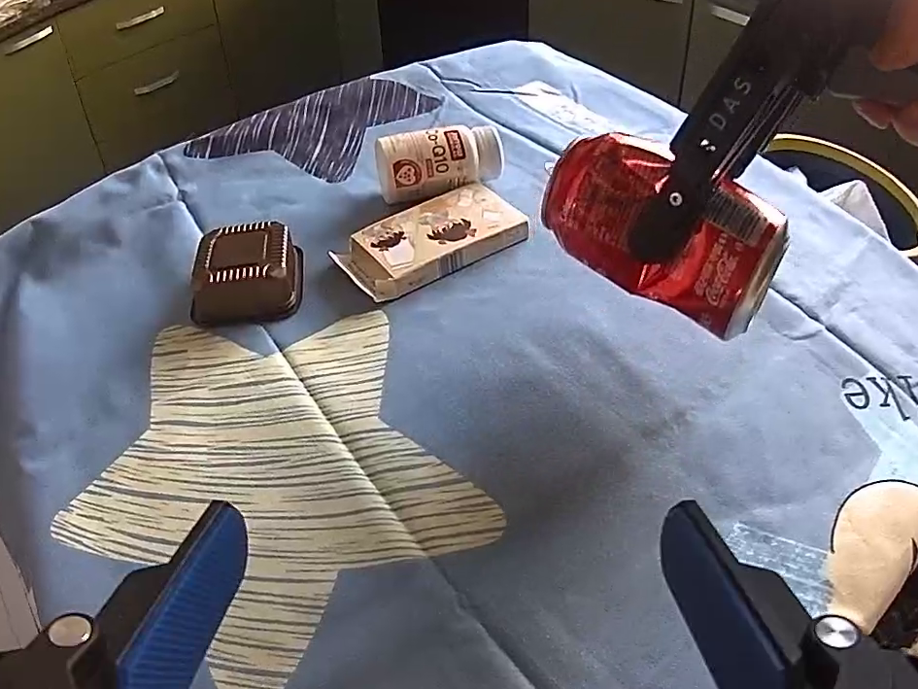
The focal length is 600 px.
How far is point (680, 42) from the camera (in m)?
0.91
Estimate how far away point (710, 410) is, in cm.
28.1
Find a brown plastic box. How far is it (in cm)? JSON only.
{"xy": [248, 276], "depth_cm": 32.0}
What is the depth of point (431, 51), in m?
1.47
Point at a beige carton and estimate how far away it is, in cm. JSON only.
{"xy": [440, 242], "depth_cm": 35.3}
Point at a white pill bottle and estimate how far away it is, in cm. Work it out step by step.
Location: (440, 164)
Opposite edges: (377, 174), (501, 147)
Apparent span = √((501 - 377)² + (174 - 147)²) = 127 px
True span ≈ 8.6 cm
Distance = focal length · true span / apparent span = 600 · 8.6 / 127 = 40.6 cm
